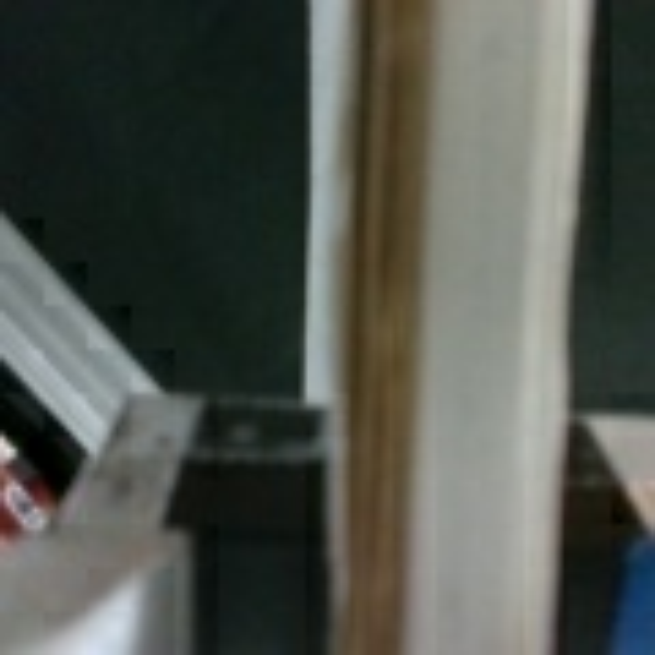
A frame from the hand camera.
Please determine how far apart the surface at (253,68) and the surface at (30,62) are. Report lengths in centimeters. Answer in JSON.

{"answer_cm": 18.4}

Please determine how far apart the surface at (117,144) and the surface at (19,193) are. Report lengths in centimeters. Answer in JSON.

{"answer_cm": 10.8}

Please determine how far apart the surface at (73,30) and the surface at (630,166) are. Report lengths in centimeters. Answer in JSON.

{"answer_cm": 40.6}

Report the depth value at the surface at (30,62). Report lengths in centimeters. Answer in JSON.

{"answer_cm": 63.4}

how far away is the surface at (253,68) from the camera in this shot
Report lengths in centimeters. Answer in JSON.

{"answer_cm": 57.9}

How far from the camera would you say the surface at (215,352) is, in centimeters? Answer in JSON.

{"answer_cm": 68.2}

